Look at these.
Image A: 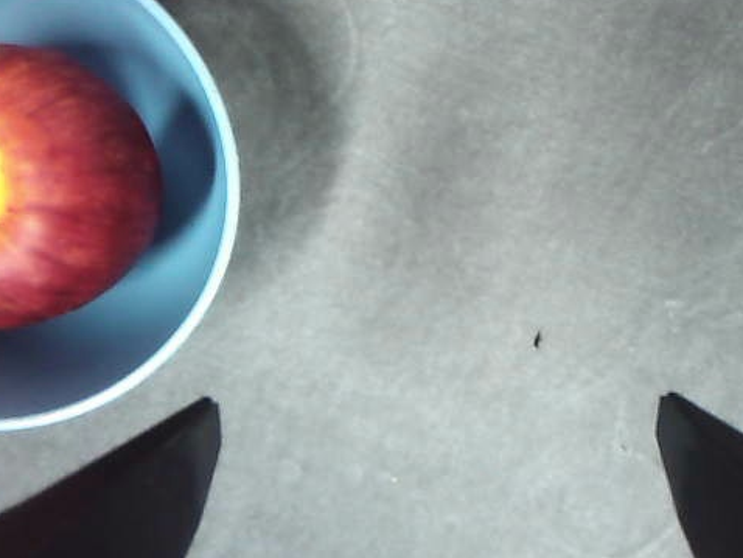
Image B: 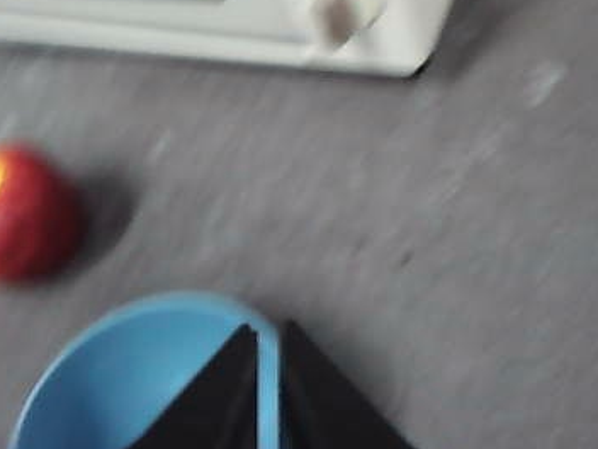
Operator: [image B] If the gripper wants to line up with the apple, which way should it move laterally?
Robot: Left
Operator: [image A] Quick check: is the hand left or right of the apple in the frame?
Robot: Right
